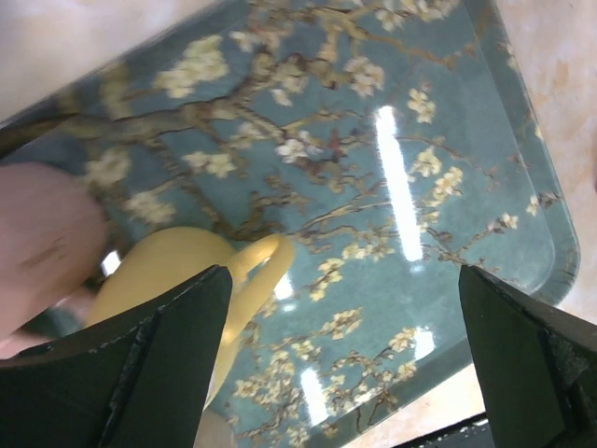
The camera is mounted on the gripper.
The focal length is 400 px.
The vertical direction in the picture that takes the blossom-patterned tray near <321, 120> to the handle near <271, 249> is down.
In image terms, the vertical direction the yellow mug must move to reach the blossom-patterned tray near <321, 120> is up.
To place the yellow mug at the blossom-patterned tray near <321, 120>, the robot would have to move it horizontally to the right in the image.
The side of the image the yellow mug must move toward to reach the handle is the right.
